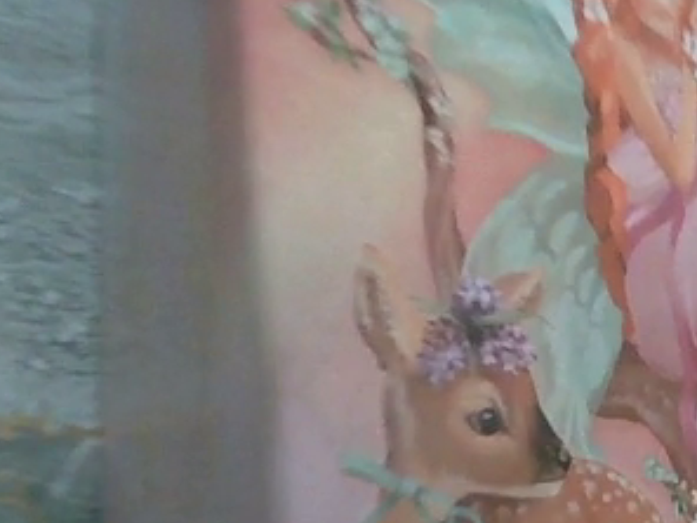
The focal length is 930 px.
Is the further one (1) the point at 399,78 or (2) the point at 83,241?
(2) the point at 83,241

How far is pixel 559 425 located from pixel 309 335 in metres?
0.037

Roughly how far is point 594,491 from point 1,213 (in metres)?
0.124

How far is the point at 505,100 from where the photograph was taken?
132 millimetres

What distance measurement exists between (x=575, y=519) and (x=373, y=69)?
0.064m

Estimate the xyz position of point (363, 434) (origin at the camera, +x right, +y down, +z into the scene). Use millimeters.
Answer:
(2, 20, 105)

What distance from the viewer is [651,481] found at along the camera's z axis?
12.5 cm

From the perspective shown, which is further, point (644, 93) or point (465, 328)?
point (644, 93)

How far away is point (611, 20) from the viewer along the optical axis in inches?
5.89

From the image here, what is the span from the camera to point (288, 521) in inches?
3.86

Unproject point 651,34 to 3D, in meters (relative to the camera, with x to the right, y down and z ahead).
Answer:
(0.051, -0.038, 0.154)

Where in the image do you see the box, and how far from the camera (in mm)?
(566, 316), 126 mm

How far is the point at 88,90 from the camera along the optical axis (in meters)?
0.199

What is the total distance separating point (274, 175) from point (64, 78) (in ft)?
0.340

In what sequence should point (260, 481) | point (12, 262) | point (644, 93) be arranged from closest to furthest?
point (260, 481)
point (644, 93)
point (12, 262)

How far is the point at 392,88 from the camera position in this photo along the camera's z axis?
123 mm

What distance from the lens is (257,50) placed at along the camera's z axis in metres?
0.116

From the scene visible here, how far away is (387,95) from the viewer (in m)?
0.122
